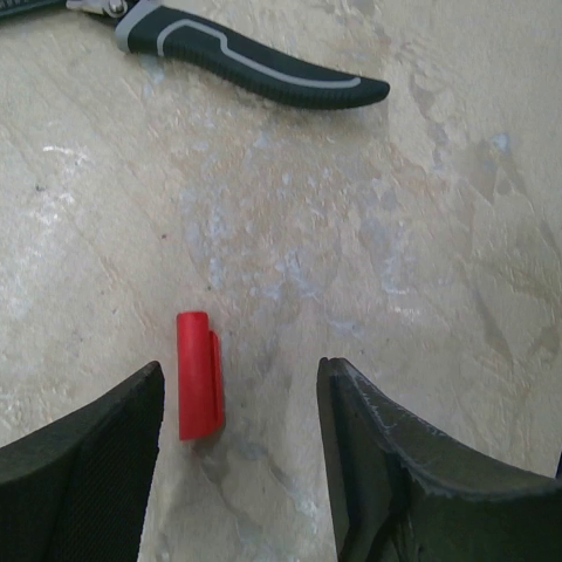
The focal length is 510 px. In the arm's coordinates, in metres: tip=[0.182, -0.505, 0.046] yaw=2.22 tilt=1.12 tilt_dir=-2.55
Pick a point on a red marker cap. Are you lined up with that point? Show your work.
Red marker cap: pixel (200, 385)
Spot straight below the gripper: (242, 377)
Offset right in the picture ≈ -0.014 m
Offset up in the picture ≈ -0.004 m
Picture right, in the arm's axes = (cos(yaw), sin(yaw)) = (cos(2.22), sin(2.22)) = (-0.605, 0.797)
Picture up, in the arm's axes = (-sin(yaw), cos(yaw)) = (-0.797, -0.605)
Move = offset right · picture right + offset up · picture up = -0.014 · (-0.605, 0.797) + (-0.004) · (-0.797, -0.605) = (0.012, -0.009) m
Goal = tip + move = (0.182, -0.505) + (0.012, -0.009) = (0.194, -0.514) m
Length of the move = √(0.012² + (-0.009)²) = 0.015 m
Lined up (within 0.02 m)? 0.015 < 0.02, so yes
